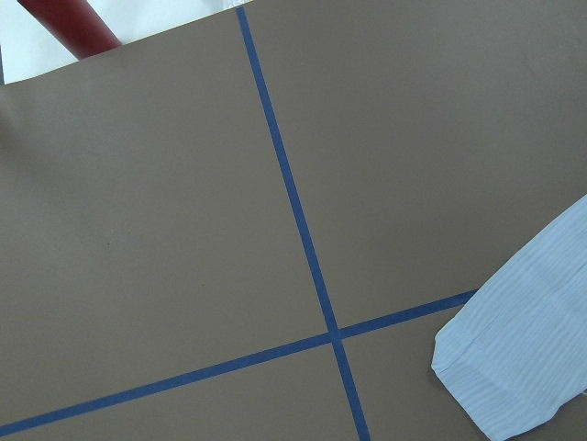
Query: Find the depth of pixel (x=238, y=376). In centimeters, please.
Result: 42
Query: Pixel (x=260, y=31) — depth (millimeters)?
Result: 503
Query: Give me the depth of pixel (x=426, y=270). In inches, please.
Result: 16
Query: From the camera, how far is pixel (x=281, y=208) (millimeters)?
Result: 450
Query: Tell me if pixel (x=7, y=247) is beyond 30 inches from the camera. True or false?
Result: false
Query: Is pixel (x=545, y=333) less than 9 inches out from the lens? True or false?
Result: false
